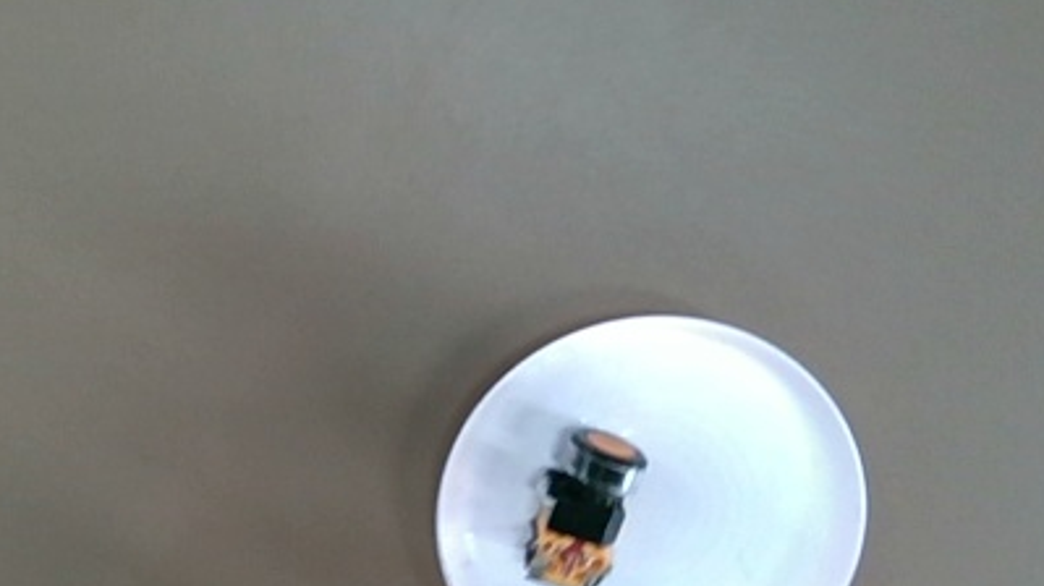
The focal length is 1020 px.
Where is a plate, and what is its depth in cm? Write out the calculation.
Pixel: (741, 540)
Opposite edges: (438, 515), (864, 515)
Apparent size = 864 − 438 = 426 px
Real size ≈ 18.6 cm
Depth = focal length × real size / apparent size = 1020 × 18.6 / 426 = 44.5 cm
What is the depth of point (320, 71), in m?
0.416
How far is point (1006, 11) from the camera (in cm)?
39.3
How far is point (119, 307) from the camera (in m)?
0.448
